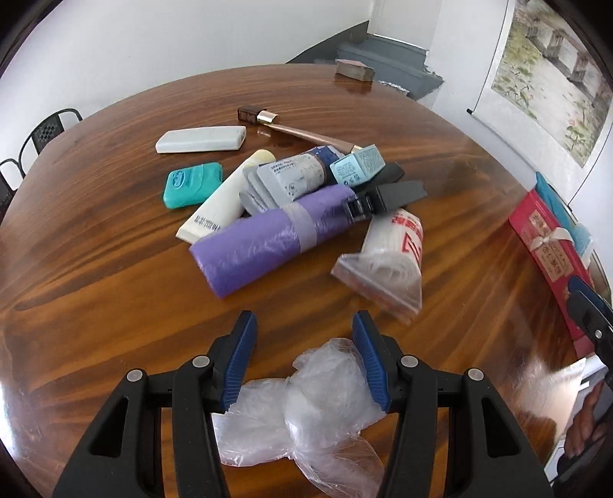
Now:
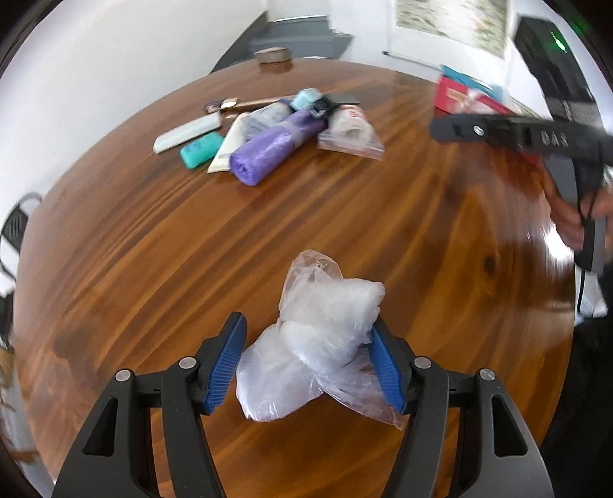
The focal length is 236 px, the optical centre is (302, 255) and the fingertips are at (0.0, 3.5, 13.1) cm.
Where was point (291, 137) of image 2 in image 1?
[297, 240]
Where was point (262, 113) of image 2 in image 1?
[278, 171]
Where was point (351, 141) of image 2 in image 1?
[382, 284]
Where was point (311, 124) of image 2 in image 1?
[339, 219]
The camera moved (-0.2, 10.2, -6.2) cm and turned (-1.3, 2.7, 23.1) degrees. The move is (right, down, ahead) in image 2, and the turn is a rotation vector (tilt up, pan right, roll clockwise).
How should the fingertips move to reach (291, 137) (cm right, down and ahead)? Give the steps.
In image 1: (297, 240)
Lens distortion: too large to triangulate
Estimated depth ≈ 20.1 cm
Right of the camera ≈ -1.0 cm
Down from the camera ≈ -11.1 cm
Offset = (right, down, depth) − fingertips = (-1.0, -11.1, 20.1) − (0.0, 3.5, 13.1) = (-1.0, -14.6, 7.0) cm
Would the fingertips close on that exact spot? no
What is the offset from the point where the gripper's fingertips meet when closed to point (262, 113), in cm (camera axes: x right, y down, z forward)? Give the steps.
In image 1: (278, 171)
Lens distortion: too large to triangulate
Estimated depth ≈ 21.3 cm
Right of the camera ≈ -4.2 cm
Down from the camera ≈ -15.0 cm
Offset = (right, down, depth) − fingertips = (-4.2, -15.0, 21.3) − (0.0, 3.5, 13.1) = (-4.2, -18.5, 8.2) cm
Would the fingertips close on that exact spot? no
